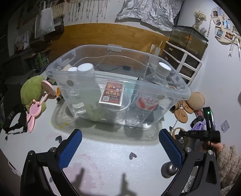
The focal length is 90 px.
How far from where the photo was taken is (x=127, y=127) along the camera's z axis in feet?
1.097

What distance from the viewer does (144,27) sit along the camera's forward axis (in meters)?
0.753

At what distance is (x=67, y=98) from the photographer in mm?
246

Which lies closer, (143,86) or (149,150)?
(143,86)

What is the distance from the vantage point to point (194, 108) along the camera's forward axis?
433 mm

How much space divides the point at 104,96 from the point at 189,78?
2.313ft

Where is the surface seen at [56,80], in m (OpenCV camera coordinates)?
(-0.156, -0.056, 0.186)

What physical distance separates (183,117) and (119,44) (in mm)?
983

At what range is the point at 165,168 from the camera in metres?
0.214

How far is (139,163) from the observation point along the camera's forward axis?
0.804 ft

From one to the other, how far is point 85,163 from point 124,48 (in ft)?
1.451

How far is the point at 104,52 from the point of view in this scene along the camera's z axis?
0.351m

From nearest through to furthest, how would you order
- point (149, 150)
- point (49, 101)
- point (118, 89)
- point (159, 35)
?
point (118, 89)
point (149, 150)
point (49, 101)
point (159, 35)

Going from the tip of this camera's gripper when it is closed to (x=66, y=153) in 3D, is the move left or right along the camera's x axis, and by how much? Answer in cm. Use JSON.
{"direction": "left", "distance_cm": 5.2}

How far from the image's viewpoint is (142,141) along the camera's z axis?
304 millimetres

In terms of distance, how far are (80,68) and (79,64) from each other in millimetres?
191

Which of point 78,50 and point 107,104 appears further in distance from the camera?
point 78,50

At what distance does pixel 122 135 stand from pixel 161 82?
21.8 centimetres

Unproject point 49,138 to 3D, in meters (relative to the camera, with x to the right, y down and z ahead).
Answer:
(-0.251, 0.125, 0.243)

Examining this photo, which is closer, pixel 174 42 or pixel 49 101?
pixel 49 101

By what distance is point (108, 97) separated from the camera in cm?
24.7

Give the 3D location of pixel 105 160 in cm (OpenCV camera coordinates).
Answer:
(-4.4, 17.4, 24.0)

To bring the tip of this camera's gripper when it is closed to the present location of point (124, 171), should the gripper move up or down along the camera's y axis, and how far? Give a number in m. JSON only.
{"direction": "down", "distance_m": 0.169}

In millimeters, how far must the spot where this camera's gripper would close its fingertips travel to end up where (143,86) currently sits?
88

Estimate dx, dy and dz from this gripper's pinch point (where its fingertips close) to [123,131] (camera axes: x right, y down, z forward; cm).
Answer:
(1.5, 6.7, 18.9)

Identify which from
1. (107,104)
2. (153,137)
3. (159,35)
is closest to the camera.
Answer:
(107,104)

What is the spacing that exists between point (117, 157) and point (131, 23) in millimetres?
1157
